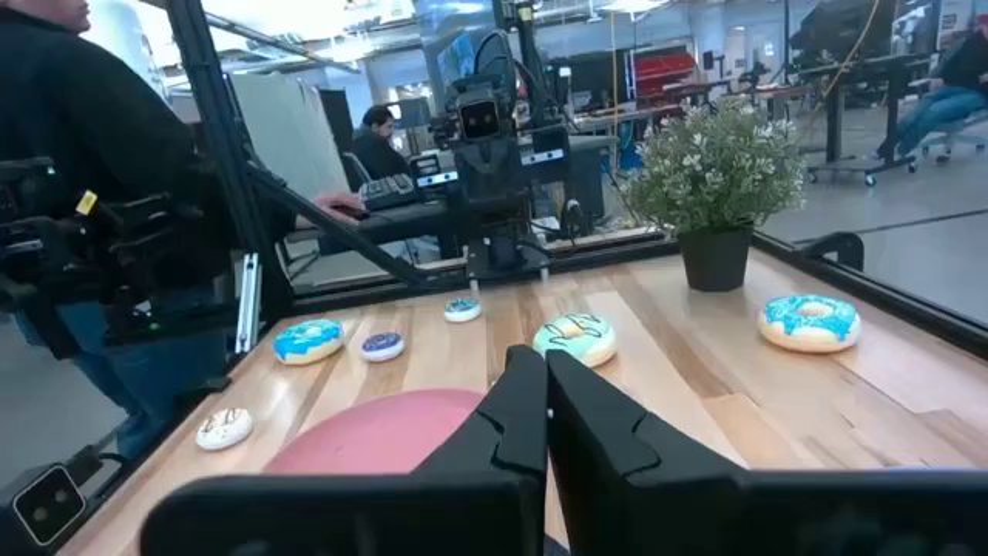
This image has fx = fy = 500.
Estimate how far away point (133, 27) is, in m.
3.08
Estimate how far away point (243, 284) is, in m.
0.72
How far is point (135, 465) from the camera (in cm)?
45.3
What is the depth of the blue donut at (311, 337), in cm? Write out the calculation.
Physical size ≈ 8.0 cm
Edge pixels: (277, 353), (341, 328)
Apparent size = √((341 − 277)² + (353 − 328)²) = 69 px
Depth = focal length × physical size / apparent size = 500 × 8.0 / 69 = 58.0 cm
